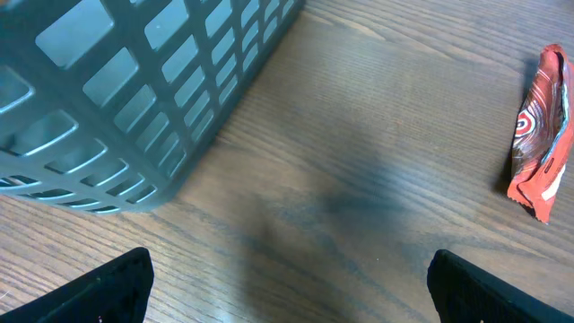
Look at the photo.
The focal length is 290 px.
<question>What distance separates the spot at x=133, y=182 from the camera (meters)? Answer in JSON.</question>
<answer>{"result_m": 0.170}</answer>
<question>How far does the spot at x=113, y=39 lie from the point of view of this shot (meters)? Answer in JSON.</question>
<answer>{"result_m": 0.104}</answer>
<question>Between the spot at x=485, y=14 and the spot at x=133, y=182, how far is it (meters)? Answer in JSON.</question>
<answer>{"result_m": 0.400}</answer>
